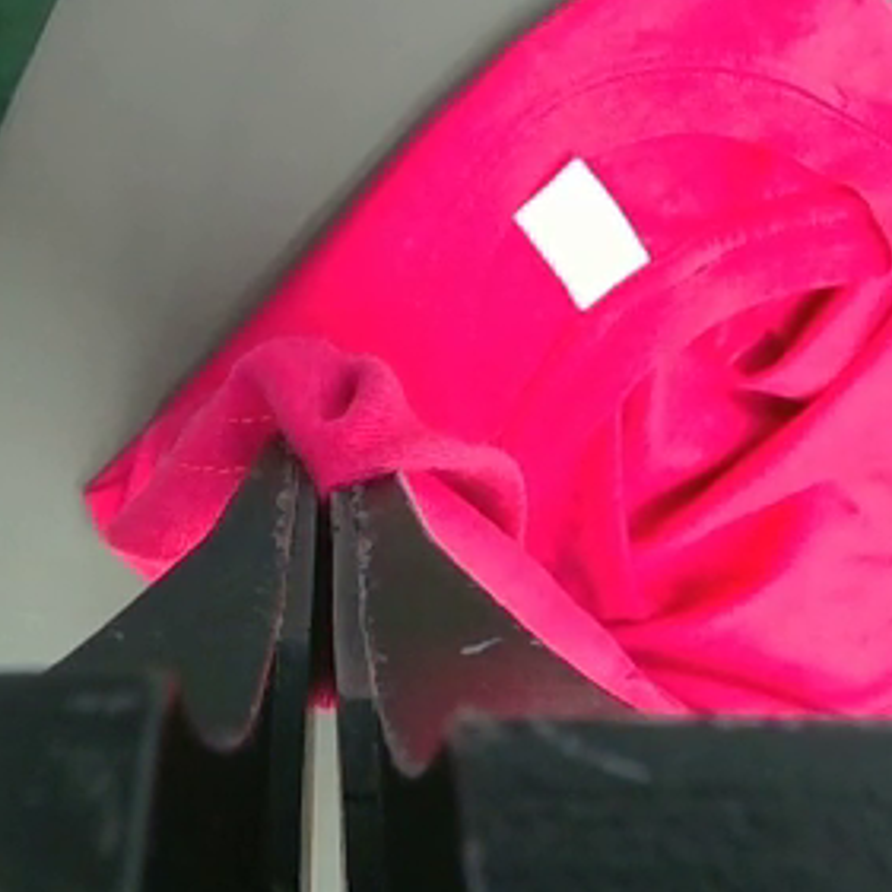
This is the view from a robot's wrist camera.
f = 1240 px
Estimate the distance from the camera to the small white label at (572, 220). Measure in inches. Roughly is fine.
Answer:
14 inches
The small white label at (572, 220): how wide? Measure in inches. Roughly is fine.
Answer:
1 inch
